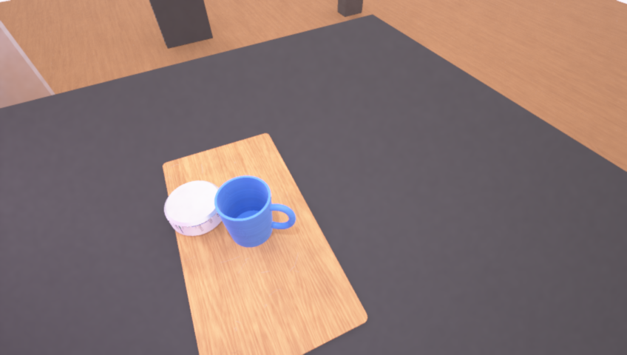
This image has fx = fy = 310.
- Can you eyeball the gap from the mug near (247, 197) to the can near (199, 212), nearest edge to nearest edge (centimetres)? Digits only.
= 1.5
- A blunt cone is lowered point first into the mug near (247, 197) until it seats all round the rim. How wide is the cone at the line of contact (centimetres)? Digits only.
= 6.8
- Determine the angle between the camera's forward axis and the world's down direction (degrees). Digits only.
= 40
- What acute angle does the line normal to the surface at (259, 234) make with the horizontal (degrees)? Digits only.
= 5
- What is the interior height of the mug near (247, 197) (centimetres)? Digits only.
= 7.4
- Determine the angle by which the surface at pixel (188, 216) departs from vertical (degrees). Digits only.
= 90
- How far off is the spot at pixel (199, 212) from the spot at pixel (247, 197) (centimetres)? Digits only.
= 7.2
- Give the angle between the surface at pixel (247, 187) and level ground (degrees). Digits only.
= 86
